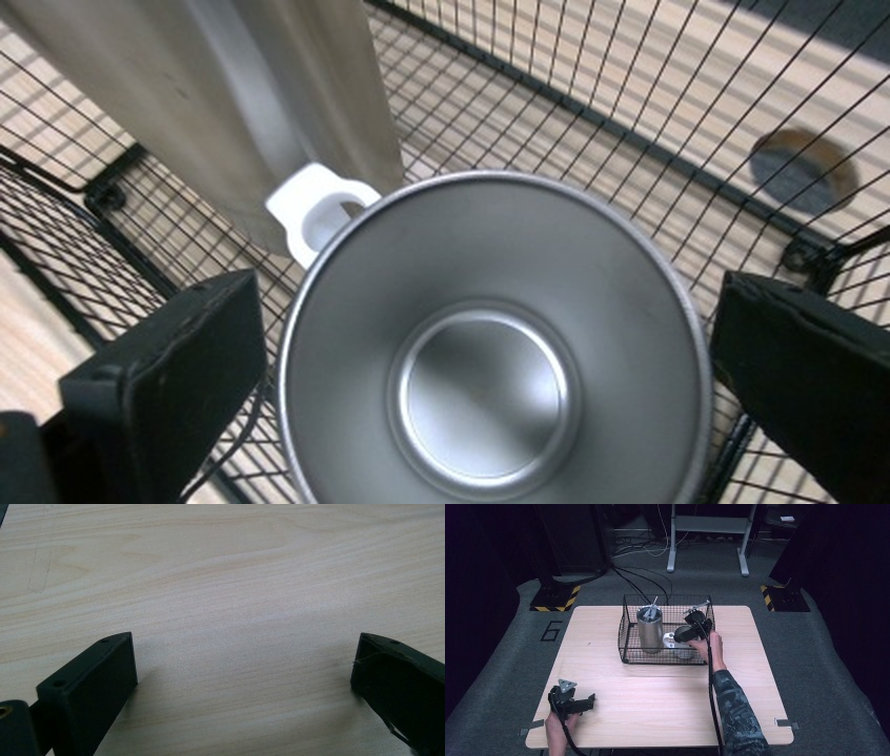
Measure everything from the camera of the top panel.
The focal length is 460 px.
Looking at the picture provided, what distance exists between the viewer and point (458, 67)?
0.845 ft

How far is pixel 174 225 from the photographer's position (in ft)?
0.76

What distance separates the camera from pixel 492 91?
0.25m

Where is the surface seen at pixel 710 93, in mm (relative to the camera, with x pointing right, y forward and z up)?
(140, 238, 83)

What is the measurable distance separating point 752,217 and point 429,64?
7.25 inches

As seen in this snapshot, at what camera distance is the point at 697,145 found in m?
0.23

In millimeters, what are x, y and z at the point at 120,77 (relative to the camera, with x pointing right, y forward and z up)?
(-77, 108, 42)

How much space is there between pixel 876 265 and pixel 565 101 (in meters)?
0.16

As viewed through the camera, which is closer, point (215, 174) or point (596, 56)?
point (215, 174)

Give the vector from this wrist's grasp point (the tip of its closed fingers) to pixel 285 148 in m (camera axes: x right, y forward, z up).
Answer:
(-0.058, 0.028, 0.038)

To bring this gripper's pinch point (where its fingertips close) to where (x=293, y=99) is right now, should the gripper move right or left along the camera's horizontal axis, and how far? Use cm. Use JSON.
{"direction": "left", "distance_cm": 5.1}

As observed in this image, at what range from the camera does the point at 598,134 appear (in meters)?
0.23

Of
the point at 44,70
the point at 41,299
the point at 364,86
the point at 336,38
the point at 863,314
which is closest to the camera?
the point at 336,38

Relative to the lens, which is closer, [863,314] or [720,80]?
[863,314]

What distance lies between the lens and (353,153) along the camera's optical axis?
0.16 metres

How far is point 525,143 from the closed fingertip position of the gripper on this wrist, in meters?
0.14

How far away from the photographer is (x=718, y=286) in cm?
20.1

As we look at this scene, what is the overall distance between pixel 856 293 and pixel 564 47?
184mm

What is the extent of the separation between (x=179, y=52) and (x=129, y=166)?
0.596 feet

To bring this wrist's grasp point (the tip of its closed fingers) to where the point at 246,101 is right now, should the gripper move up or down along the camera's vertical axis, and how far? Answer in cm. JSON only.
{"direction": "up", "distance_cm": 4.6}

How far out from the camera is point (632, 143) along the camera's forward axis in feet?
0.75

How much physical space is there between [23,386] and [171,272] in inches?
3.21

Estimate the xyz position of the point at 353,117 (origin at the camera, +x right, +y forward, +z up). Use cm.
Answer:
(-3.0, 15.2, 4.4)

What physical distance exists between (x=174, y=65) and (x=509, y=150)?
161mm

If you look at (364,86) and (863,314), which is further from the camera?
(863,314)

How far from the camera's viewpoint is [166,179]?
0.803 ft

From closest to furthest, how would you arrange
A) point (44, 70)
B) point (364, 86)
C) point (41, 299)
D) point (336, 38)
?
point (336, 38) → point (364, 86) → point (41, 299) → point (44, 70)
